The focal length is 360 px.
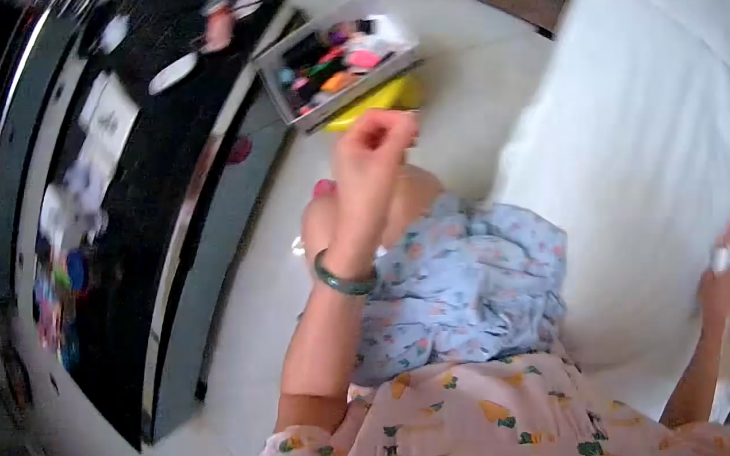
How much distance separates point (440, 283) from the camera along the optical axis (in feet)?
1.509

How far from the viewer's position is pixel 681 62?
42.3 cm

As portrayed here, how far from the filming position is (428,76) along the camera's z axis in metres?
0.963

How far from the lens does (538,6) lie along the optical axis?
0.764 m

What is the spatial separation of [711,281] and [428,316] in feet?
1.699

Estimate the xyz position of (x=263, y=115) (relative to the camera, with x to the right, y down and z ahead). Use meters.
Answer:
(-0.260, -0.265, 0.817)

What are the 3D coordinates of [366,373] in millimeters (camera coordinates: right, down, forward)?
(-5, 210, 484)

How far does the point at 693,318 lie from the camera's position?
399 millimetres

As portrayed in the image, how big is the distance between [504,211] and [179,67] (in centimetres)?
73.1

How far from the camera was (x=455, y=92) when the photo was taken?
3.127 ft

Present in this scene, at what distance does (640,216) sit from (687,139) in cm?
19.5

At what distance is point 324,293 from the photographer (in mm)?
339

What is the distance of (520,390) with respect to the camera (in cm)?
33.5

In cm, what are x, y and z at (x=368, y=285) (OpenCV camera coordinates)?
(0.2, 5.6, 34.6)

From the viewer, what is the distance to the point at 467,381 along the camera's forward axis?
403 millimetres
